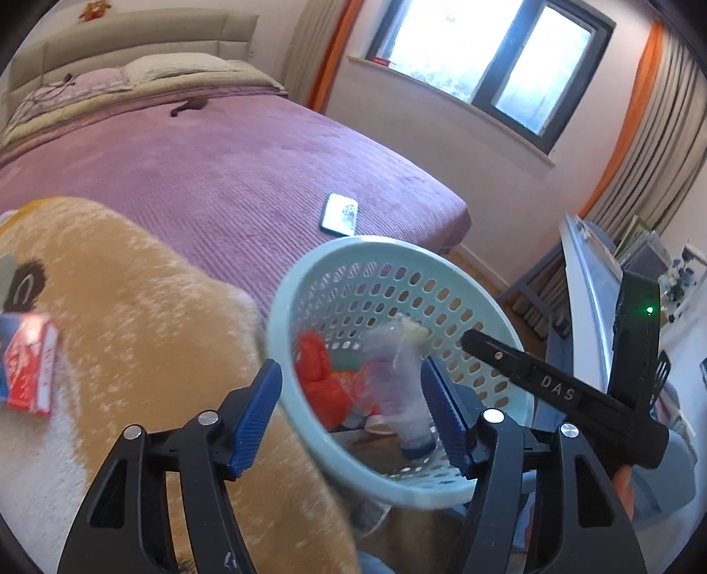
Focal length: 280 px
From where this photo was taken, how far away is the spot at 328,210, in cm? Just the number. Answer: 61.0
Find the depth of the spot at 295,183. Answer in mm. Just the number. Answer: 657
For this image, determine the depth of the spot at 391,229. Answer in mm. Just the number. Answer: 676
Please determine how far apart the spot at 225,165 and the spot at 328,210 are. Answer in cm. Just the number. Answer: 31.7
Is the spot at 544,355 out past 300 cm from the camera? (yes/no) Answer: No.
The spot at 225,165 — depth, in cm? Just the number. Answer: 62.2
